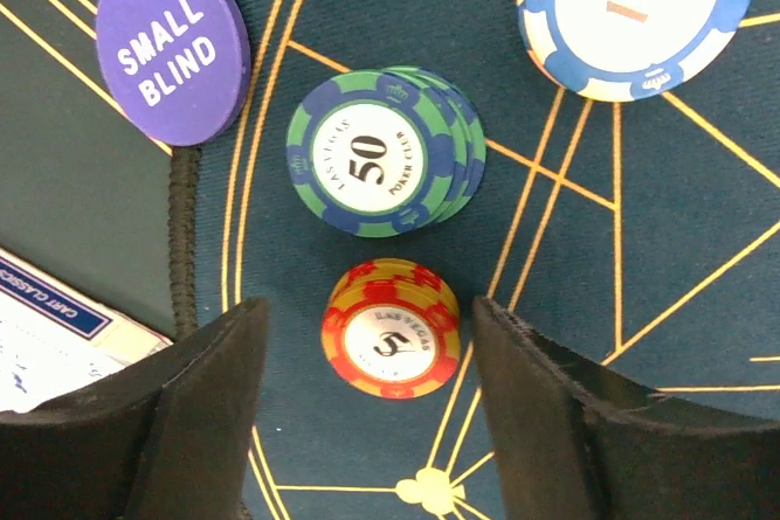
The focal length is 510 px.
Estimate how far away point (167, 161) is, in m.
0.152
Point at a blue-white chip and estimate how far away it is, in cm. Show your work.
Pixel: (630, 20)
Edges: (523, 30), (736, 30)
Apparent span = 736 - 523 = 213 px
Physical span ≈ 3.8 cm
Depth = focal length * physical span / apparent span = 510 * 3.8 / 213 = 9.1 cm
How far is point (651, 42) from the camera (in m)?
0.095
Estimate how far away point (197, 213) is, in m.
0.155
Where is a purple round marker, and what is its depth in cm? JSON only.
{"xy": [172, 41], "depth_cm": 12.7}
